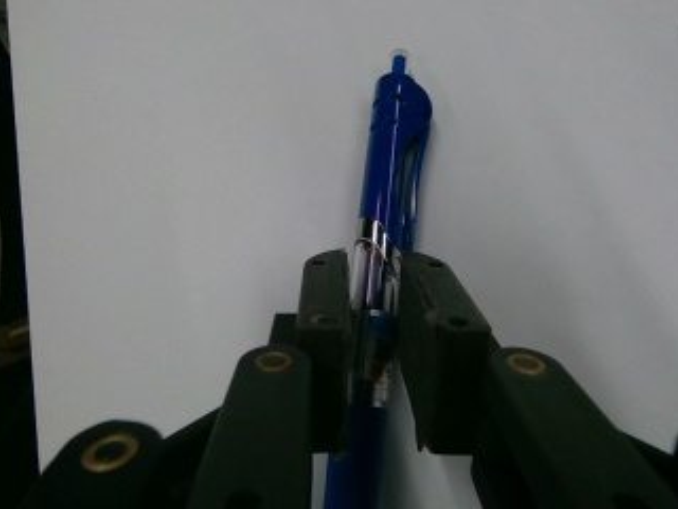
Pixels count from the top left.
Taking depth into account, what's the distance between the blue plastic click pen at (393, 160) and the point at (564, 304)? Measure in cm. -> about 5.5 centimeters
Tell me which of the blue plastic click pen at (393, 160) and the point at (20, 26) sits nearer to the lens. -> the blue plastic click pen at (393, 160)
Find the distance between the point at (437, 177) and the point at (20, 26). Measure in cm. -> about 14.3 centimeters
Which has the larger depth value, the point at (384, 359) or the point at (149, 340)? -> the point at (149, 340)
